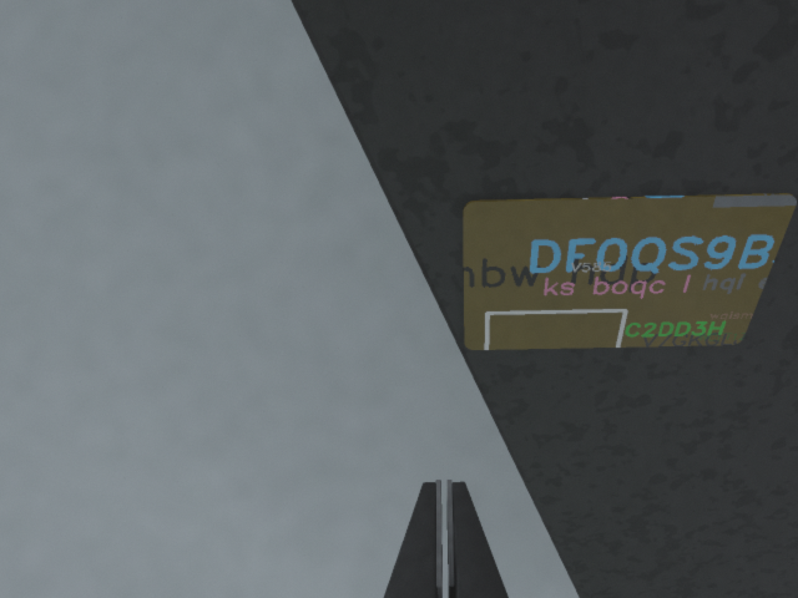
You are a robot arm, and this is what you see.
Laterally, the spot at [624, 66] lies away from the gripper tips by 4.1 cm to the right.
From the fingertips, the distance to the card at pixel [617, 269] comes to 8.9 cm.
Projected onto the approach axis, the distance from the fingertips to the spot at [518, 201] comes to 7.4 cm.
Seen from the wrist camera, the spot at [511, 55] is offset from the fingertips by 1.6 cm to the right.
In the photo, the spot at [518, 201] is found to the right of the gripper.
